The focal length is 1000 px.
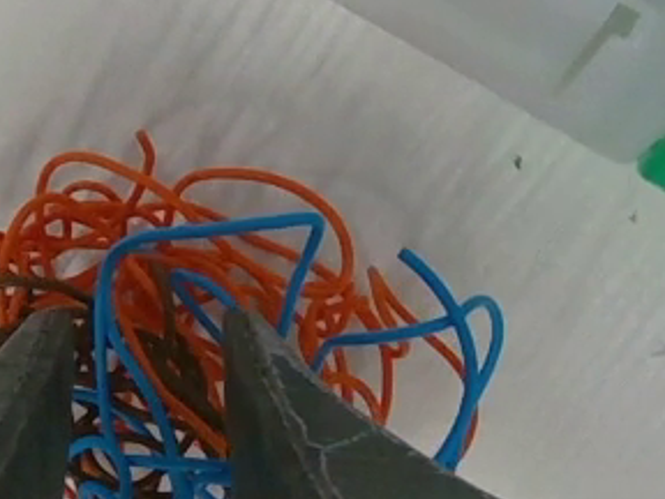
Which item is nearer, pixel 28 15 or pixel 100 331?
pixel 100 331

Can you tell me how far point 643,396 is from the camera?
0.651ft

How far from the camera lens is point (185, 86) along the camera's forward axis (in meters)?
0.199

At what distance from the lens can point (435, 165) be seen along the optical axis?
0.195 meters

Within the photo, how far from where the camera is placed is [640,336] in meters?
0.197

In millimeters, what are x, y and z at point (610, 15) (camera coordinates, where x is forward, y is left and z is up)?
(145, -37, 32)

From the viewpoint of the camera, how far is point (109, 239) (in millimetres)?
189

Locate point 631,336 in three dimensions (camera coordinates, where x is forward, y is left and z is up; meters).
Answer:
(0.197, -0.053, -0.016)

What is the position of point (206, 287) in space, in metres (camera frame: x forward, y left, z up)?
(0.185, 0.024, -0.007)

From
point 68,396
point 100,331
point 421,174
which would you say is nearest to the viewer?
point 68,396

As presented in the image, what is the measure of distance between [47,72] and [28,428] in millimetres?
120

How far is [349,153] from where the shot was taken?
0.197 metres

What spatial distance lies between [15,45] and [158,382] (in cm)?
8.1

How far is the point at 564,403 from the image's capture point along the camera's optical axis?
20.1 centimetres

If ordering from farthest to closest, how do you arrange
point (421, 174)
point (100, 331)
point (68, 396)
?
point (421, 174) > point (100, 331) > point (68, 396)

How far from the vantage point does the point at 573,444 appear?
202mm

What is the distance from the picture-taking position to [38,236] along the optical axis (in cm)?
18.8

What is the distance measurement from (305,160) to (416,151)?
2.1 cm

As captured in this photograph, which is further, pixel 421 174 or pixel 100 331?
pixel 421 174

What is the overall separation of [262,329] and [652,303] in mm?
91
